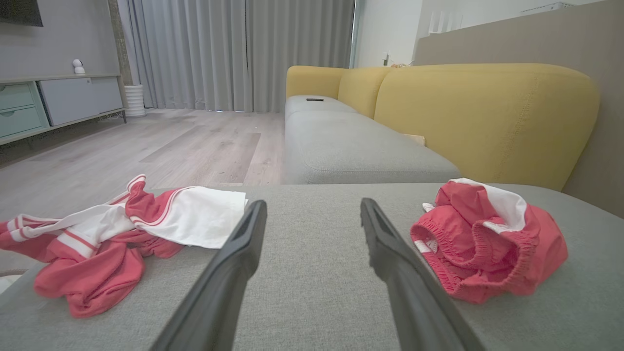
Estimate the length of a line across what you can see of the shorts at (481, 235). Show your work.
Physical size ~ 16.6 cm
Opposite edges: (439, 189), (533, 291)
Size in pixels = sqrt((533 - 439)**2 + (291 - 189)**2) = 139 px
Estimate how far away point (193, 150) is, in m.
1.848
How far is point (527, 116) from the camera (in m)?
0.651
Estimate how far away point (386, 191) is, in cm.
48.8
